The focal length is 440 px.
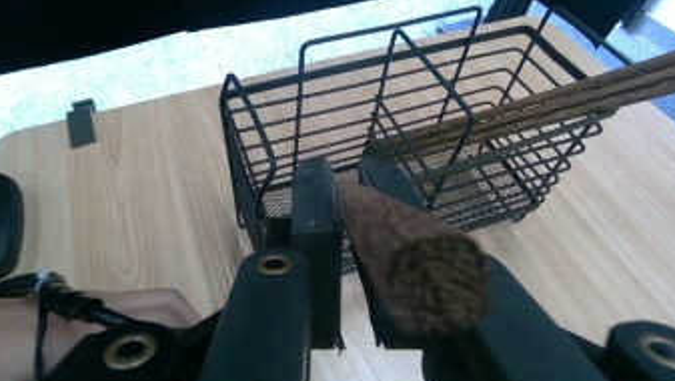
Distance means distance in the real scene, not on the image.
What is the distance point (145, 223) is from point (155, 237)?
0.015 m

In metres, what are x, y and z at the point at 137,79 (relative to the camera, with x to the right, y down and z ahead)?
(-0.624, -0.346, 1.296)

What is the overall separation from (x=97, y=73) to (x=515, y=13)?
4.440 ft

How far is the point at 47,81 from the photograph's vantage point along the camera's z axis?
1.265 meters

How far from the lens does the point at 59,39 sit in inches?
38.92

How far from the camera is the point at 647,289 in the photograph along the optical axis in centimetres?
32.6

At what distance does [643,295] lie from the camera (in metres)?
0.323

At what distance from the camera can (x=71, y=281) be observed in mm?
290

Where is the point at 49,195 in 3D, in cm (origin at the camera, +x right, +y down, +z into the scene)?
(-22.7, 0.4, 32.6)

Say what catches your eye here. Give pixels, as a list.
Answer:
- round brown wooden stick (407, 257)

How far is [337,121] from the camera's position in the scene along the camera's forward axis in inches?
15.67

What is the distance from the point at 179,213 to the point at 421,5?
150.9cm

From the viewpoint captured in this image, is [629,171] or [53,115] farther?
[53,115]

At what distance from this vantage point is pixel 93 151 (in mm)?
355

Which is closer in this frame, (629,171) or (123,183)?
(123,183)

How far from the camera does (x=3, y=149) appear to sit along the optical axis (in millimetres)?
346

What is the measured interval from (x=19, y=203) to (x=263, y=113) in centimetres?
20.7

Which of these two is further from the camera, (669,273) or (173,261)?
(669,273)
